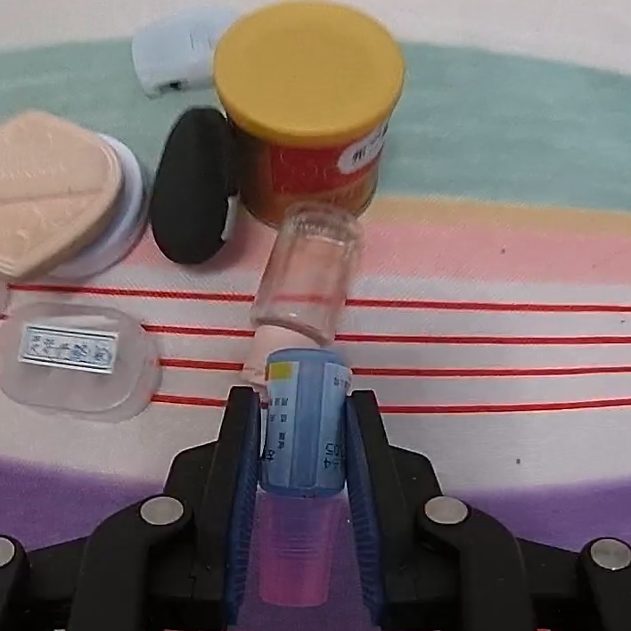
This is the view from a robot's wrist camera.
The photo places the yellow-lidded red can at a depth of 15.3 centimeters.
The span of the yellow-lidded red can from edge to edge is 4.9 centimeters.
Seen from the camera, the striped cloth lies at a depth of 17.9 centimeters.
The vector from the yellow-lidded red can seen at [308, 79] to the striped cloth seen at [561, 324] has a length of 12.0 centimeters.
